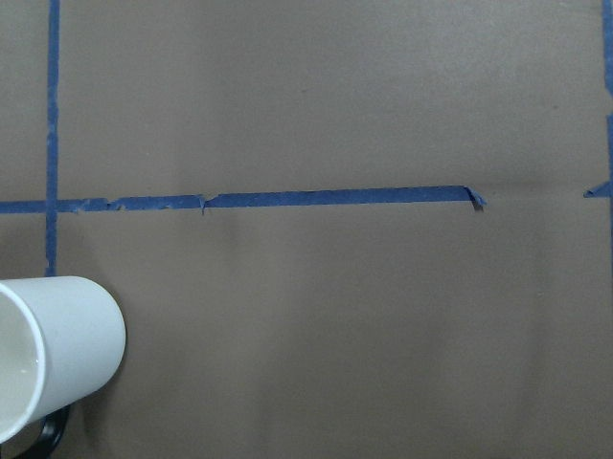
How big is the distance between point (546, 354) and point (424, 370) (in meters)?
0.074

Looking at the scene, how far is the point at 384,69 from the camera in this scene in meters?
0.298

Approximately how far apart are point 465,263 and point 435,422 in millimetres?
103

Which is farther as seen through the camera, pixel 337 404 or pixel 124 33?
pixel 124 33

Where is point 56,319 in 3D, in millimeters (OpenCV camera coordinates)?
(-148, 54, 260)

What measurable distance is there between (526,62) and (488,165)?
0.229ft

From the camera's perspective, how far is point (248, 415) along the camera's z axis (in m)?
0.306

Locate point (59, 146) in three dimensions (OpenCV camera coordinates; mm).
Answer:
(-193, -63, 344)

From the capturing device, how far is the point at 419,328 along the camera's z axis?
0.940 ft

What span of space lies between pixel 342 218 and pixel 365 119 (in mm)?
69

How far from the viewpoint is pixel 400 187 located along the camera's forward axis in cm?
29.3

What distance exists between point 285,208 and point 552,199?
170 mm

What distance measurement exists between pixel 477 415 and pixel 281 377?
12.8cm

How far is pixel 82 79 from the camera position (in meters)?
0.343

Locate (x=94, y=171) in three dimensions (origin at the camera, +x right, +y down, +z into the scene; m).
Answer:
(-0.163, -0.043, 0.337)

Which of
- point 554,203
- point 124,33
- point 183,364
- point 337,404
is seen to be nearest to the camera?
point 554,203

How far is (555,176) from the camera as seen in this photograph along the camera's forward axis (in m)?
0.275

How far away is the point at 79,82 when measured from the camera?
0.343 meters

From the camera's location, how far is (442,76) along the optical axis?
0.953 feet

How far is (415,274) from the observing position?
28.8 cm

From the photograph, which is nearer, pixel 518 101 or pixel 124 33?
pixel 518 101

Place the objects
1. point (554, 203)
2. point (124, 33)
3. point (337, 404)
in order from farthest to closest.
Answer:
1. point (124, 33)
2. point (337, 404)
3. point (554, 203)

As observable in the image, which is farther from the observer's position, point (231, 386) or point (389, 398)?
point (231, 386)
